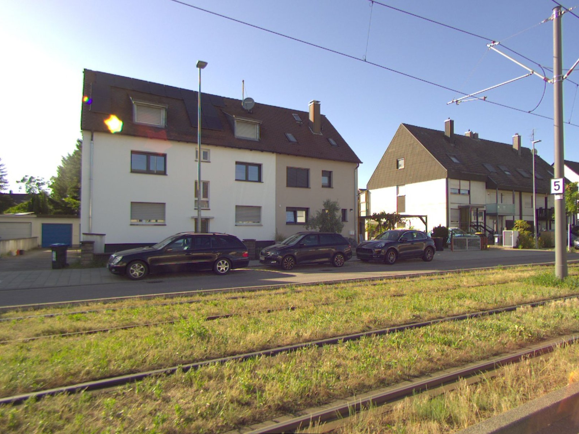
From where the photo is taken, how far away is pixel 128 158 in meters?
20.4

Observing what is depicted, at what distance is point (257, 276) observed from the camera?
37.5 feet

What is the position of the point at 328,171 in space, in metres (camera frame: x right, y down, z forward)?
(2.98, -3.38, 27.26)

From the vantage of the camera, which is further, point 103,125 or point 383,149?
point 383,149

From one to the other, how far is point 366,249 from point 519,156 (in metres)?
38.6

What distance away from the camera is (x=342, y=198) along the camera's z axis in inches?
1084

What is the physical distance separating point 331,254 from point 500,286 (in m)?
7.63

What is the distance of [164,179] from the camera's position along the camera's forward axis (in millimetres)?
21253

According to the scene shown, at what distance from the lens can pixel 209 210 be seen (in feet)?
73.9

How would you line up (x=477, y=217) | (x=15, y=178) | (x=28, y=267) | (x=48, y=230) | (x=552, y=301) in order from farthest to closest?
(x=15, y=178) > (x=477, y=217) > (x=48, y=230) > (x=28, y=267) > (x=552, y=301)

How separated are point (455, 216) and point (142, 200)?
2808cm

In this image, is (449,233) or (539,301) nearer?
(539,301)

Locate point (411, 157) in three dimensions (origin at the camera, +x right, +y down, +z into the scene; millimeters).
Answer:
(12687, -5934, 36731)

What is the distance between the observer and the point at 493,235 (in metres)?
30.2

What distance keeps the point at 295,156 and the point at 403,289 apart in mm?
18504

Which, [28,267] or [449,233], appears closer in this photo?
[28,267]

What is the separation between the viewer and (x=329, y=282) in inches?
367

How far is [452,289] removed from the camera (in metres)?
8.04

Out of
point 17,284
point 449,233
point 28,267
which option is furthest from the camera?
point 449,233

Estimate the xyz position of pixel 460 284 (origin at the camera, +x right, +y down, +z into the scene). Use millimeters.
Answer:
(4192, 1591, 8642)

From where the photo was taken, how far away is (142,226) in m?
20.6

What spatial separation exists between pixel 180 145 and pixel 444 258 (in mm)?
16352

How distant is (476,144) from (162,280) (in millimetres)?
41862
